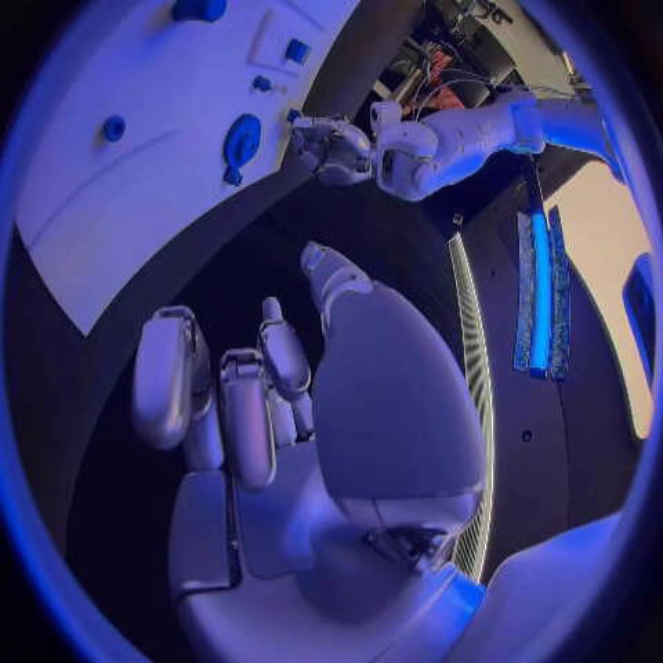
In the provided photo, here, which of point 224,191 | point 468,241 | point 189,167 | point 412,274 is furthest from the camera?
point 468,241

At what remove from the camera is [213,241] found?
0.940 ft

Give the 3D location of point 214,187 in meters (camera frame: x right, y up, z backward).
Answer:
(-0.150, 0.156, -0.196)

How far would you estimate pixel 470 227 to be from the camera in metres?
2.036

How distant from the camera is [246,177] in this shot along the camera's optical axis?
250mm

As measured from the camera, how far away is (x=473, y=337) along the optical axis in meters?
1.420

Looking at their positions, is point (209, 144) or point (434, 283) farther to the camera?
point (434, 283)

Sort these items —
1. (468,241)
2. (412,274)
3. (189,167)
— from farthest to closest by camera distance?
(468,241) > (412,274) > (189,167)

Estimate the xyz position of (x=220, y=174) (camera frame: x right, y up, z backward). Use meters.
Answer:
(-0.139, 0.166, -0.190)

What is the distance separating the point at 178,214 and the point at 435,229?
2.842 m

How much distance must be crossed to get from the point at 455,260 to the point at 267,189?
2.587 meters

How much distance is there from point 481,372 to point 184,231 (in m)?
1.825

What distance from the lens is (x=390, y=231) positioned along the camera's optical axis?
1423 mm

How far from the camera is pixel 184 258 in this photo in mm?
231

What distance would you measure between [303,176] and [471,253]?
2.351 meters

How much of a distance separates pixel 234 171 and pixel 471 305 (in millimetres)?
2126

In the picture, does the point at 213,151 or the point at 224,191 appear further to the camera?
the point at 224,191

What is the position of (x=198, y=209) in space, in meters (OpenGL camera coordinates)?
(-0.169, 0.130, -0.192)

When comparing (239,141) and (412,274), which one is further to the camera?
(412,274)

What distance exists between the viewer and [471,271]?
5.744ft

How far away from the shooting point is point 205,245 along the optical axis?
0.268 metres

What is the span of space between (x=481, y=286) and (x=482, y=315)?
323 mm

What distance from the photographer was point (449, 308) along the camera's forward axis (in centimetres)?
160.3
